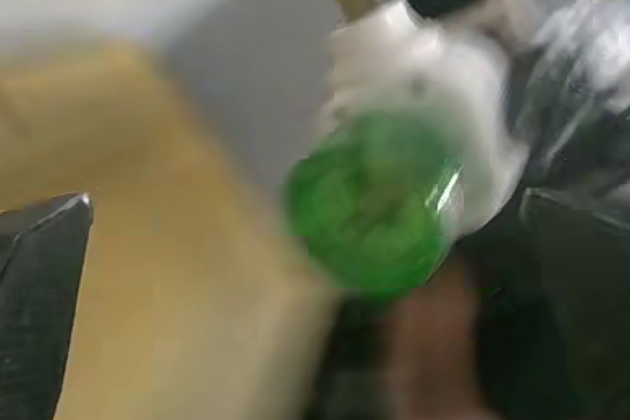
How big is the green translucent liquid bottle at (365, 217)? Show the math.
True size ≈ 4.8 cm
Edges: (320, 263), (445, 138)
Size in the image = √((445 - 320)² + (263 - 138)²) = 177 px
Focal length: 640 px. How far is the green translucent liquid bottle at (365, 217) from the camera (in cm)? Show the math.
Depth = focal length · true size / size in the image = 640 · 4.8 / 177 = 17.4 cm
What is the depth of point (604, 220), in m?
0.08
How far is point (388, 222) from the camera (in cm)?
16.5
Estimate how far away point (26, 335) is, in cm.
7.4
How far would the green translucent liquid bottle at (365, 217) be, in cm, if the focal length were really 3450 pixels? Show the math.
Depth = focal length · true size / size in the image = 3450 · 4.8 / 177 = 93.6 cm
